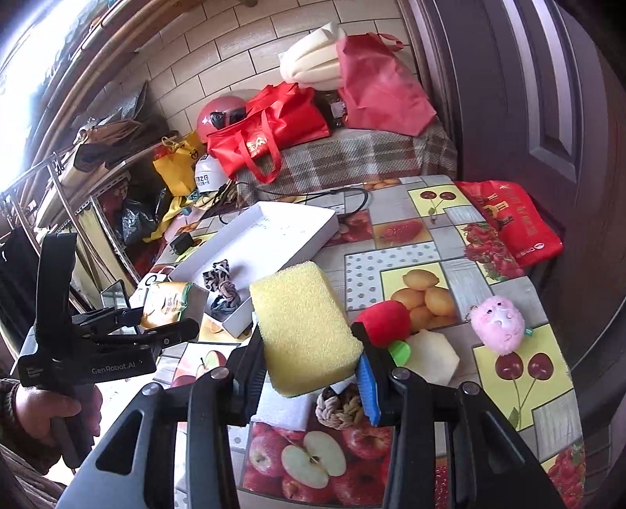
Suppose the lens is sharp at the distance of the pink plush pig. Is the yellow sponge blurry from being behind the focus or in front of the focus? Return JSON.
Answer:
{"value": "in front of the focus"}
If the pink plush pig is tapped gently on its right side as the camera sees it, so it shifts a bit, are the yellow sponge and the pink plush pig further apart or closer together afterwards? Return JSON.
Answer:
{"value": "closer together"}
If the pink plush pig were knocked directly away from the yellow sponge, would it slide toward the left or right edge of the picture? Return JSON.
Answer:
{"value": "right"}
